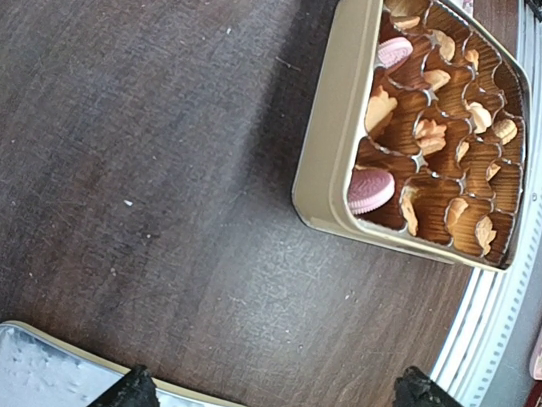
**what depth is the spot at pixel column 476, row 317 at
Use centimetres.**
28.4

**What's the camera depth reading for the spot at pixel column 243, row 404 in centimetres?**
19.8

**Give an estimate of the distance between the spot at pixel column 239, row 243 and the spot at pixel column 96, row 143. Use centimetres.**
10.0

**How far back from the lens is the spot at pixel column 96, row 143 in centimetres?**
16.6

**what is distance of the spot at pixel column 50, row 126 to the camera
Use centimetres.**
15.6

**the depth at the spot at pixel column 321, row 216 in centimetres?**
18.1

